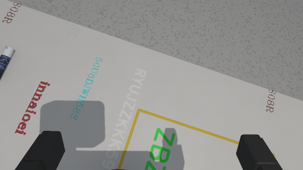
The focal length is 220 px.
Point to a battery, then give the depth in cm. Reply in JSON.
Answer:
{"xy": [5, 58], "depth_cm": 25.9}

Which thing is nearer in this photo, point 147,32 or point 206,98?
point 206,98

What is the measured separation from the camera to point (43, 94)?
0.262 metres

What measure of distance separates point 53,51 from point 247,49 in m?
1.045

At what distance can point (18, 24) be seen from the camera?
0.283m

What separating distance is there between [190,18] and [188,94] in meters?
0.923

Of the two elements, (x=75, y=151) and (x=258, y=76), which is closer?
(x=75, y=151)

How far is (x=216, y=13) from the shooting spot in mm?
1146

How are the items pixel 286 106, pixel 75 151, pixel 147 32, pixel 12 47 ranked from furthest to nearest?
pixel 147 32, pixel 286 106, pixel 12 47, pixel 75 151

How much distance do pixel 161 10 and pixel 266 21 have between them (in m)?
0.582

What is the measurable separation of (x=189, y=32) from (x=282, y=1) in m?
0.601

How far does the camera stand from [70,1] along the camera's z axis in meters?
1.064

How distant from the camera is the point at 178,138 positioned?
0.266 meters

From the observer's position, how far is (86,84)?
271 millimetres

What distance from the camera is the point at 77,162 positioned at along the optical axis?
0.802ft

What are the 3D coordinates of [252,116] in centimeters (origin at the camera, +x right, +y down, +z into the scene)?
(13.4, 4.2, 28.6)

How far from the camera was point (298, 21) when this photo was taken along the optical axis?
119.9 cm

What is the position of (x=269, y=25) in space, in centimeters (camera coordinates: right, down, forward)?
(63.8, -32.8, 116.7)
